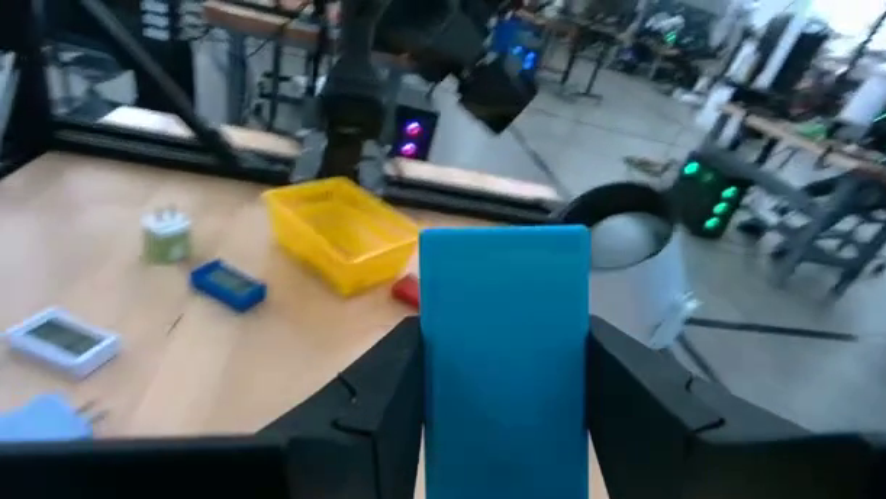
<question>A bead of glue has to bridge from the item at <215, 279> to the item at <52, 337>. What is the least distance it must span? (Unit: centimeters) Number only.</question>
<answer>9.0</answer>
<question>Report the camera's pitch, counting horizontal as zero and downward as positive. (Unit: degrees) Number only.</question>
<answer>31</answer>
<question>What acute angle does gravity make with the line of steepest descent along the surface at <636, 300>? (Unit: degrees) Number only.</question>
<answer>16</answer>
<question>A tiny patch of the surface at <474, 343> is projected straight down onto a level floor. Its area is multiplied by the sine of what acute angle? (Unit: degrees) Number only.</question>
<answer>30</answer>
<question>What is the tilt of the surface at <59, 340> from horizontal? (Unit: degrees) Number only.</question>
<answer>1</answer>
